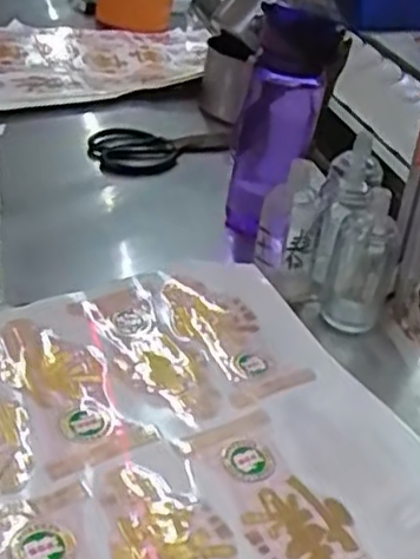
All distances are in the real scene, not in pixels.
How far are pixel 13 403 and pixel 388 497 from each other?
24.8 centimetres

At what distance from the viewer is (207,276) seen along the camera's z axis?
662 mm

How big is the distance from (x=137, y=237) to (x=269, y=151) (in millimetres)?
924

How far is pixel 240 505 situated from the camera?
1.550ft

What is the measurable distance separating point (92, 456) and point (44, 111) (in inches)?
20.54

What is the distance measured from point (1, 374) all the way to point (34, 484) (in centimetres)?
8.9

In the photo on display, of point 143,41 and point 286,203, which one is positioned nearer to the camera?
point 286,203

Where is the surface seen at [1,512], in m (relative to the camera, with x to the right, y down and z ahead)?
(-0.114, 0.127, 0.438)

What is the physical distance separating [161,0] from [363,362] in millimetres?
771

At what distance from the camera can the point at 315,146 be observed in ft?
2.980

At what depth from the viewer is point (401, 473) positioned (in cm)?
50.5

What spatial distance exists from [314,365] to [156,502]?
0.175m

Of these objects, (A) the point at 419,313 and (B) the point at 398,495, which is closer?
(B) the point at 398,495

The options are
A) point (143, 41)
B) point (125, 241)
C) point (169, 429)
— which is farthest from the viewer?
point (125, 241)

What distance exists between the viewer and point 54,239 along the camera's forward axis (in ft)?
5.140

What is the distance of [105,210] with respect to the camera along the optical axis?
60.79 inches

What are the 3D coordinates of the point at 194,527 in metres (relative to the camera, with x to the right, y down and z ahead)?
(-0.009, 0.143, 0.452)

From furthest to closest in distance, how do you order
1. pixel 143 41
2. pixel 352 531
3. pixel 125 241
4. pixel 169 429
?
pixel 125 241 → pixel 143 41 → pixel 169 429 → pixel 352 531

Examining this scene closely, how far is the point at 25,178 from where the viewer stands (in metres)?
1.453

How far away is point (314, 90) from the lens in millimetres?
651

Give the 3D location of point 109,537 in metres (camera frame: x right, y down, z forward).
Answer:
(-0.055, 0.141, 0.437)

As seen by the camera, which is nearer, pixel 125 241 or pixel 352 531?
pixel 352 531

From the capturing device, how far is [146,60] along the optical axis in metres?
1.071
